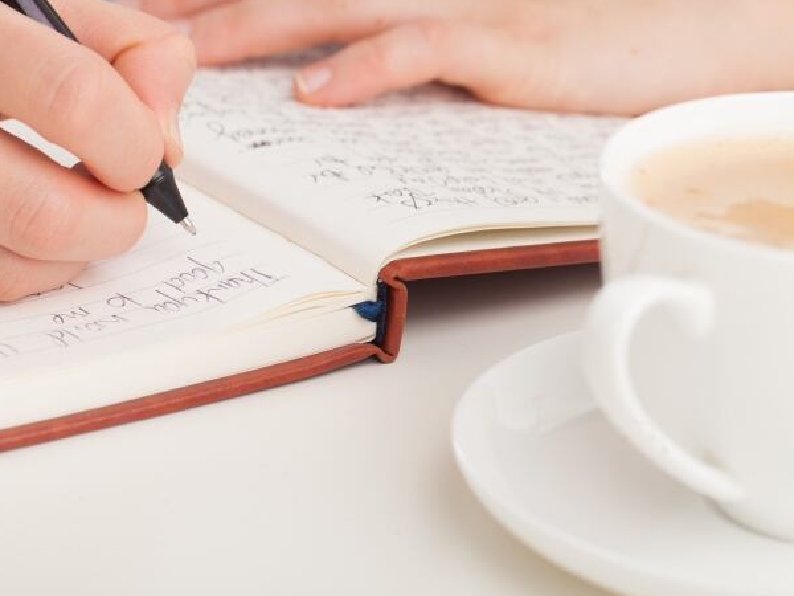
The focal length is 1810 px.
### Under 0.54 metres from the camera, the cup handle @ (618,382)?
yes

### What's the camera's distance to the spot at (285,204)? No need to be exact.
0.54 metres

